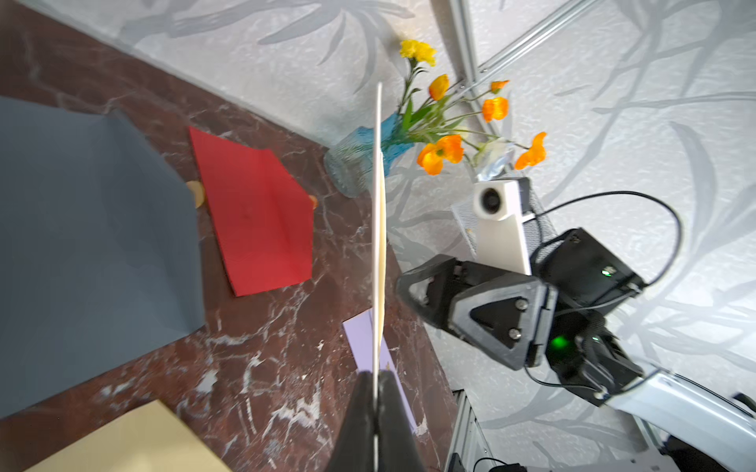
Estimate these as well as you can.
The paper at (261, 205) — how wide is it in reality? Roughly is fine. -> around 15 cm
Let me know the length of the paper at (261, 205). Roughly is fine. -> around 22 cm
How far off is the paper at (261, 205) from whoever took this picture? Roughly is fine. -> around 40 cm
